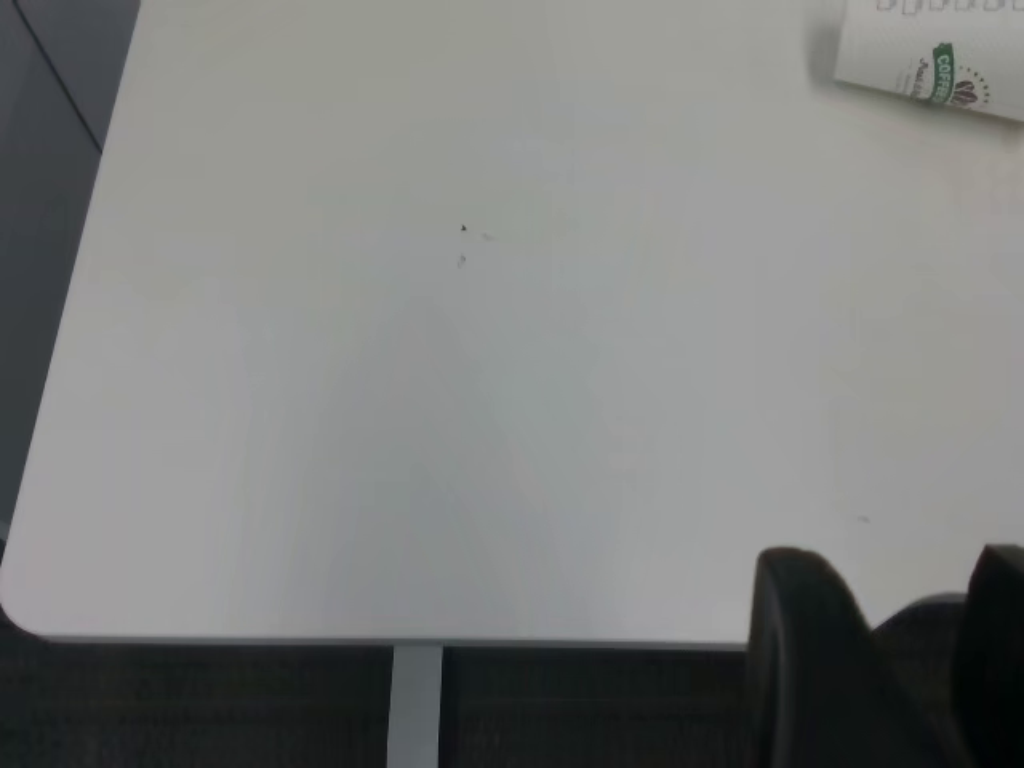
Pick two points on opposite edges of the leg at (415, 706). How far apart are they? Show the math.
True size ≈ 6.9 cm
Edges: (391, 705), (440, 708)
Size in pixels = √((440 − 391)² + (708 − 705)²) = 49 px
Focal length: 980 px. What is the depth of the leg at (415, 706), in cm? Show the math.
Depth = focal length × true size / size in pixels = 980 × 6.9 / 49 = 138.0 cm
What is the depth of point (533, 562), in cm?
48.4
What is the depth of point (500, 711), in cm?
137.0
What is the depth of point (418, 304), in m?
0.547
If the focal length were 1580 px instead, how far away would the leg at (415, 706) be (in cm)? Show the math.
Depth = focal length × true size / size in pixels = 1580 × 6.9 / 49 = 222.5 cm
